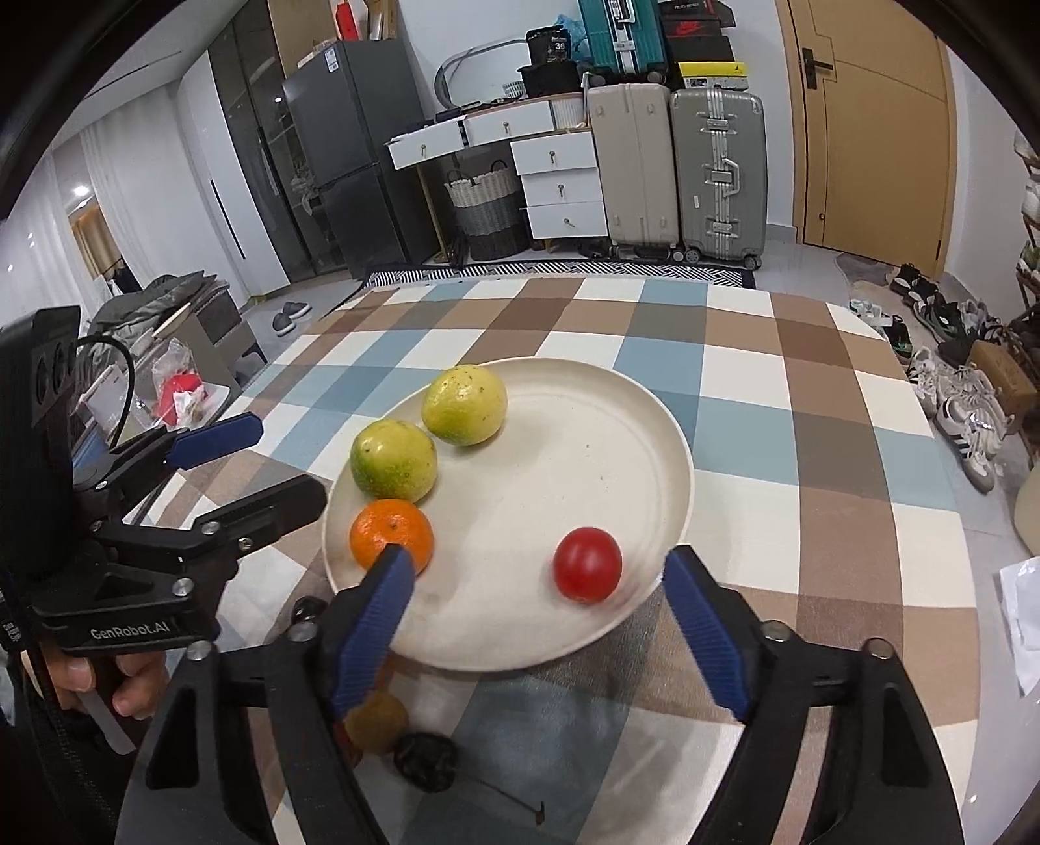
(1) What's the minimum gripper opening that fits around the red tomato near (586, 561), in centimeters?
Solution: ~2.8 cm
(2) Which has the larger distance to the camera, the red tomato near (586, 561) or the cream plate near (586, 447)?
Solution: the cream plate
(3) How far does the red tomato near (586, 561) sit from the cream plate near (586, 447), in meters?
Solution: ~0.088 m
